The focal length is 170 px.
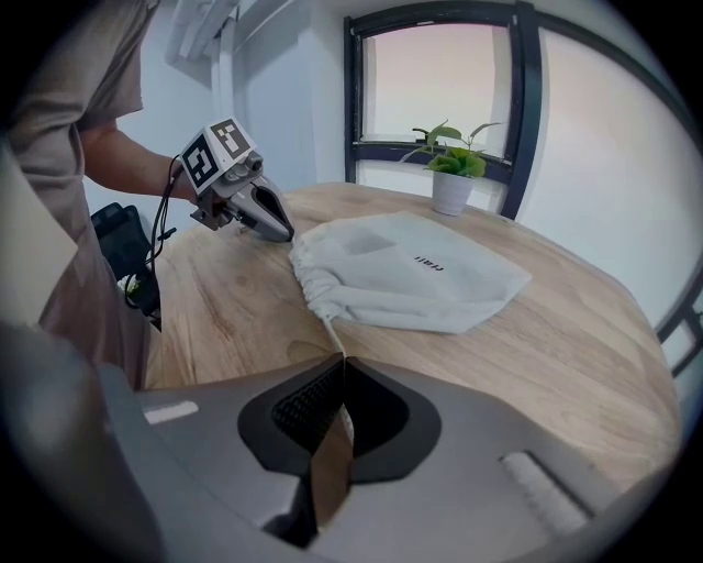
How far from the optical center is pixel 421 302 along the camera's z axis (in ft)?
0.479

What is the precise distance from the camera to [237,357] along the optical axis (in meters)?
0.115

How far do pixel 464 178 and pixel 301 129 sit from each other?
0.812 m

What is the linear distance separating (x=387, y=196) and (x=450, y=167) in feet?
0.737

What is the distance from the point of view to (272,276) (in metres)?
0.195

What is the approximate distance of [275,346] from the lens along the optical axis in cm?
12.6

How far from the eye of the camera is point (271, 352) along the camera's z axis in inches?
4.80

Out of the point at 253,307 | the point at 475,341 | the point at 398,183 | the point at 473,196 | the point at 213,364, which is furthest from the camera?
the point at 398,183

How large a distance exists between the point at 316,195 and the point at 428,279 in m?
0.497

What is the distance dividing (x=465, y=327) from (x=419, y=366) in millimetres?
60

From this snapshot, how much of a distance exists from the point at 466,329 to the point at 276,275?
21.6 centimetres

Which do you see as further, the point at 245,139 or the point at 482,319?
the point at 245,139

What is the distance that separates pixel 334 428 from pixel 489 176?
0.970 metres

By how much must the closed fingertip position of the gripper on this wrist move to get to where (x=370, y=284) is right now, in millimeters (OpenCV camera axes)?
(25, -48, 66)

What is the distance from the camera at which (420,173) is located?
75.9 cm

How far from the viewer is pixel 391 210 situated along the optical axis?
1.242 ft

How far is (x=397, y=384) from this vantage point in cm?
7.4

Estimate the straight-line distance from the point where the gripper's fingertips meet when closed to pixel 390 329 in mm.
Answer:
51

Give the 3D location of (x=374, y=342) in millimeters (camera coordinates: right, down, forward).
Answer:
(17, 52, 133)

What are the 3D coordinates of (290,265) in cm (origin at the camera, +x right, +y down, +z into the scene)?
(-8.2, -1.9, 20.8)

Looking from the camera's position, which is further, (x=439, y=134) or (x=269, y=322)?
(x=439, y=134)

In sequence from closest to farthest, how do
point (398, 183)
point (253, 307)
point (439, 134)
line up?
point (253, 307), point (439, 134), point (398, 183)

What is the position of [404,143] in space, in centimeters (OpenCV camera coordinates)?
(26.3, -69.7, 69.2)

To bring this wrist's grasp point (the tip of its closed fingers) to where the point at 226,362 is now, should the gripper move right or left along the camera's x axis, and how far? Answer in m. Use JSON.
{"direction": "left", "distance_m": 0.099}

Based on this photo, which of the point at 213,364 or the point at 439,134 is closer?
the point at 213,364

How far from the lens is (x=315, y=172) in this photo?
0.757 metres

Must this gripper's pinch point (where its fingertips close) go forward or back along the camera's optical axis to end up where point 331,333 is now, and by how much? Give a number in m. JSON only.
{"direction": "forward", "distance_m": 0.030}
